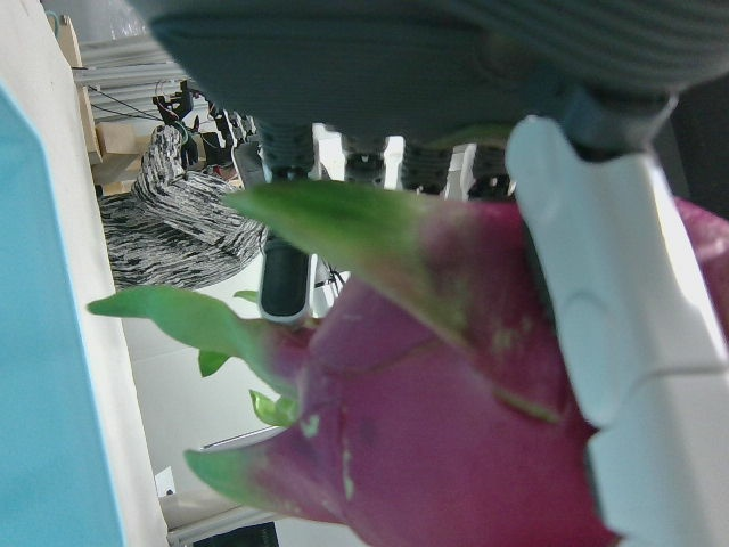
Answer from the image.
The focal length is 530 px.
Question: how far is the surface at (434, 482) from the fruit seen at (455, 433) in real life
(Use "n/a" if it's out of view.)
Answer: 1.0 cm.

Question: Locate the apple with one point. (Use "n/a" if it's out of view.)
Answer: n/a

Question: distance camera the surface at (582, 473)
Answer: 8.7 cm.

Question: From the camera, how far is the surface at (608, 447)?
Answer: 6.9 cm.

